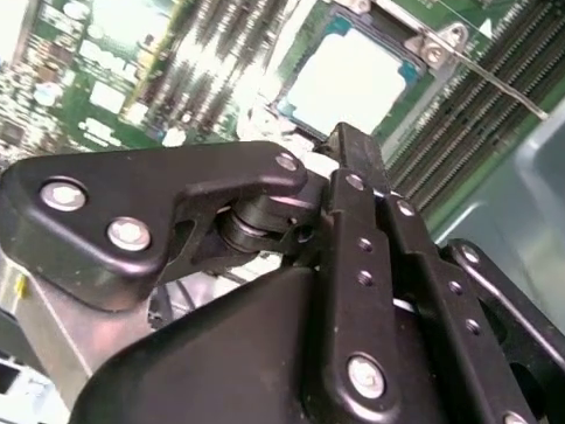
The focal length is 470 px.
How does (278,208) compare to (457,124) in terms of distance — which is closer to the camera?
(278,208)

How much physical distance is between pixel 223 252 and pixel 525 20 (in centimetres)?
17.2

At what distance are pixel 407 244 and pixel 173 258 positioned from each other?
0.052m

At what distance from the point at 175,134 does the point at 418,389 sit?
0.175m

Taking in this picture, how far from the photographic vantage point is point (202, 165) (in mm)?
97

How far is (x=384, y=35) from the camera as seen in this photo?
19.7 cm

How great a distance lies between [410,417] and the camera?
0.069m

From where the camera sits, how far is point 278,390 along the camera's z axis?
0.211ft

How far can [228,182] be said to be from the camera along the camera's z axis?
0.096 m

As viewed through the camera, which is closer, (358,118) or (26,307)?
(26,307)

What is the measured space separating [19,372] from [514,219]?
26.4 cm

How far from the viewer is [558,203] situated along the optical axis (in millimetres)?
189

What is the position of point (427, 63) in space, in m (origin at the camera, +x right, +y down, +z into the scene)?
(0.065, -0.066, 0.200)

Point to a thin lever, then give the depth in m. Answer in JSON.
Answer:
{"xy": [495, 81], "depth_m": 0.206}

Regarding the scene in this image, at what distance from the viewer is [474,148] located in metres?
0.227

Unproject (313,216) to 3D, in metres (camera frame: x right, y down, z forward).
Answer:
(0.008, 0.001, 0.113)

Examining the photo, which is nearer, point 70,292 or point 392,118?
point 70,292

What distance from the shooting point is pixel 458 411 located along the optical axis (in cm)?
7.0
